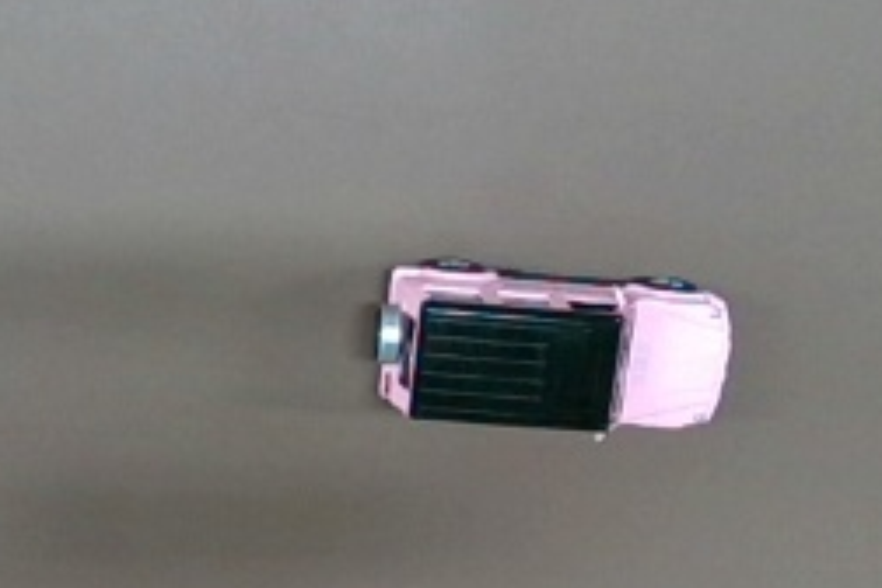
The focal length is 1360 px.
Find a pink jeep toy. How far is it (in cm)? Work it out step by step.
Pixel: (484, 344)
Edge pixels: (381, 336), (726, 364)
Size in pixels = √((726 - 381)² + (364 - 336)²) = 346 px
Actual size ≈ 12.4 cm
Distance from the camera = focal length · actual size / size in pixels = 1360 · 12.4 / 346 = 48.7 cm
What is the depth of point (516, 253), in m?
0.505
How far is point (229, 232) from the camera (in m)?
0.499
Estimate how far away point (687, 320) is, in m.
0.476
